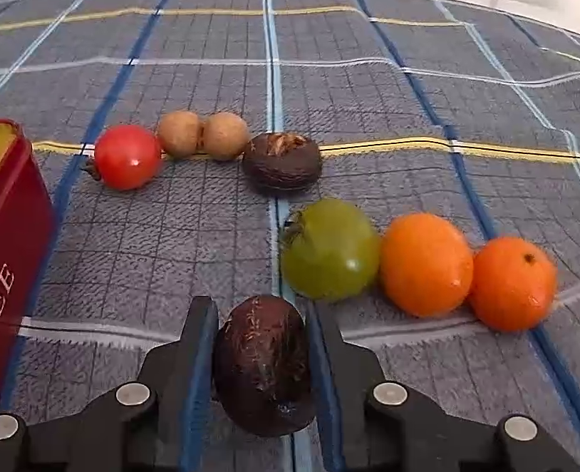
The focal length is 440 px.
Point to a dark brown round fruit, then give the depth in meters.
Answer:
(263, 367), 0.098 meters

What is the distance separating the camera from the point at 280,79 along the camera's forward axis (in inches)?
11.17

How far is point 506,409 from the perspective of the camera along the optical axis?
0.14 meters

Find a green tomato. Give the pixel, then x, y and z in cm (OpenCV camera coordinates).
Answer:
(330,249), at (1.4, 0.5, 15.1)

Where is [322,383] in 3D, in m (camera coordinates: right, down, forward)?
(0.007, 0.030, 0.086)

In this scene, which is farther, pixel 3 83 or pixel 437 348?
pixel 3 83

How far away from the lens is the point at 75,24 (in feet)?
1.12

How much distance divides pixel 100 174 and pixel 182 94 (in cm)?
9.7

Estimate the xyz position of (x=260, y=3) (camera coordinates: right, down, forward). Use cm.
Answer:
(-2.7, -22.8, 39.0)

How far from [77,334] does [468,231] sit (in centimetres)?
17.8

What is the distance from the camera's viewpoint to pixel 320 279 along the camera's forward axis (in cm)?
15.2

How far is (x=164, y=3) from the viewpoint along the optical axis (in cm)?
37.9

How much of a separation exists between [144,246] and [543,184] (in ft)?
0.74

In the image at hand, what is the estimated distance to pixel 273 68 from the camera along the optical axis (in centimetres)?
29.4

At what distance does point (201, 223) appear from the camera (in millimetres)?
191

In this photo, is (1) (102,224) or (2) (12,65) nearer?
(1) (102,224)

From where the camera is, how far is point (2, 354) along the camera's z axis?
0.426 feet

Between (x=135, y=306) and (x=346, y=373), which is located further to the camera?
(x=135, y=306)

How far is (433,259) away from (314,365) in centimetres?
7.5
